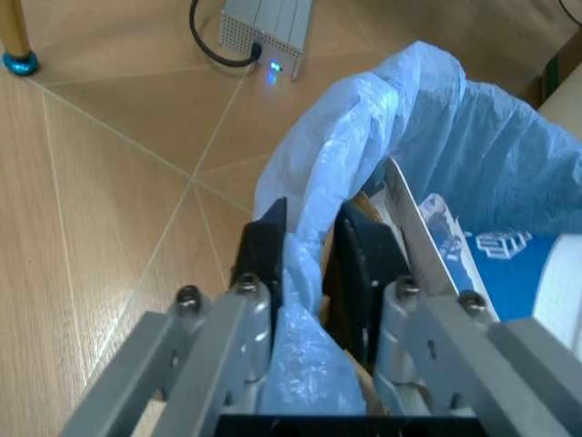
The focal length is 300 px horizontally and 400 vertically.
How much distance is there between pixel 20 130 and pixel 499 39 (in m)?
1.064

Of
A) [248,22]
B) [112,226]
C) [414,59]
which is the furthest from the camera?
[248,22]

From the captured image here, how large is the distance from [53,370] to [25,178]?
0.163m

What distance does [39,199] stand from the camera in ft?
1.036

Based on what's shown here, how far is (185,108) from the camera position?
41.6cm

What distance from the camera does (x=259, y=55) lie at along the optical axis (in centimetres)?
47.4

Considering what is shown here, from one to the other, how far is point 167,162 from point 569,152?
381mm

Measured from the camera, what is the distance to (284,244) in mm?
108

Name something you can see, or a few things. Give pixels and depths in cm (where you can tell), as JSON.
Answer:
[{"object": "blue paper cup", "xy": [509, 274]}, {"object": "trash bin", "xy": [491, 155], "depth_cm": 17.7}]

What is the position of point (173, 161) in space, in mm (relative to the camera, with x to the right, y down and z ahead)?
(-149, -57, 380)

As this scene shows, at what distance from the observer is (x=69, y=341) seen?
278 millimetres

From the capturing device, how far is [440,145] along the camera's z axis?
0.573ft

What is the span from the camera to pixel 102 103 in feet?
1.245

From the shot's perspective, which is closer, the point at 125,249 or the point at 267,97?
the point at 125,249

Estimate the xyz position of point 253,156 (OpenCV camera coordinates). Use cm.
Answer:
(-5.0, -6.9, 42.0)

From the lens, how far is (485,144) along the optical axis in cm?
17.4

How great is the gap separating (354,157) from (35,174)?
14.60 inches

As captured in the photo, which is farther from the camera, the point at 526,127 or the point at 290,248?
the point at 526,127
